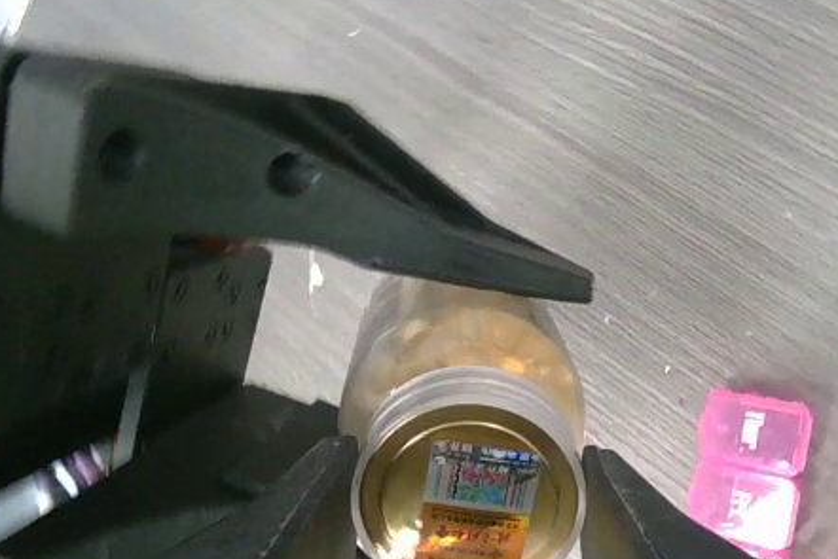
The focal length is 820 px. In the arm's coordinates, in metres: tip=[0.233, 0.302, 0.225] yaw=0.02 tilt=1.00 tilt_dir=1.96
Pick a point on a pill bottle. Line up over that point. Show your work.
Pill bottle: at (463, 391)
Where the gripper would land: (465, 463)
Offset right in the picture ≈ 0.007 m
Offset up in the picture ≈ 0.013 m
Picture right, in the arm's axes = (cos(yaw), sin(yaw)) = (cos(0.02), sin(0.02)) = (1.000, 0.020)
Picture up, in the arm's axes = (-sin(yaw), cos(yaw)) = (-0.020, 1.000)
Move = offset right × picture right + offset up × picture up = 0.007 × (1.000, 0.020) + 0.013 × (-0.020, 1.000) = (0.007, 0.013) m
New position = tip + move = (0.233, 0.302) + (0.007, 0.013) = (0.240, 0.315) m
Length of the move = √(0.007² + 0.013²) = 0.015 m
Lined up before the move (within 0.02 m)? 0.015 < 0.02, so yes
